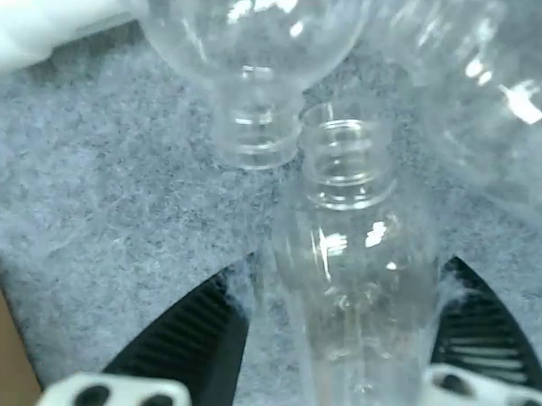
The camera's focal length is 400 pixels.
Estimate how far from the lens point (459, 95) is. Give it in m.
0.10
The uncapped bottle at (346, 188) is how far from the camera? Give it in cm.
11
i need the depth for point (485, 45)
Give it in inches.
4
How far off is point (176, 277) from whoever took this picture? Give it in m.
0.14
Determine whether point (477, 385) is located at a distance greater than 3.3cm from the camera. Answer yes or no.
yes
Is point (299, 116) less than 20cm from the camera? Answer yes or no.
yes
